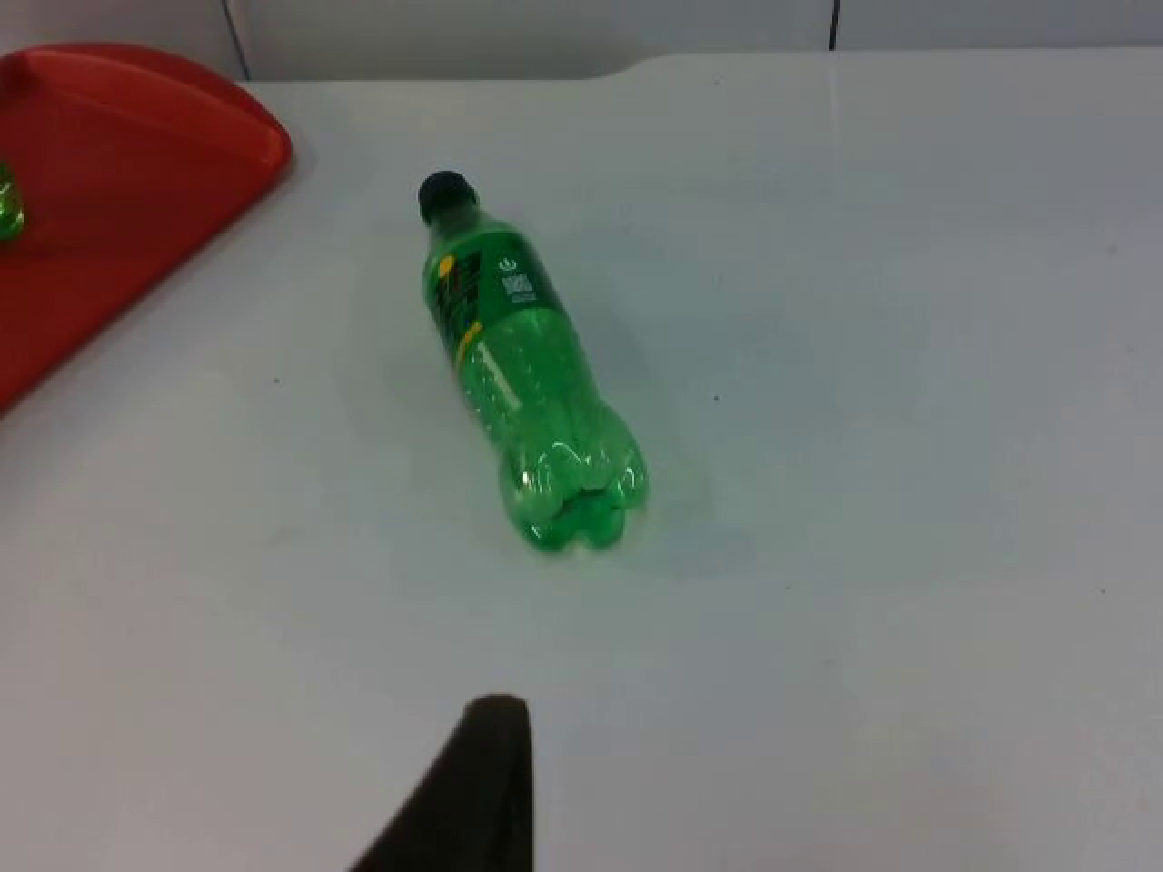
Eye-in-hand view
Q: In the real world, how wide is the bottle at (571, 458)? Reply in plain English.
A: The bottle at (571, 458) measures 5.7 centimetres across.
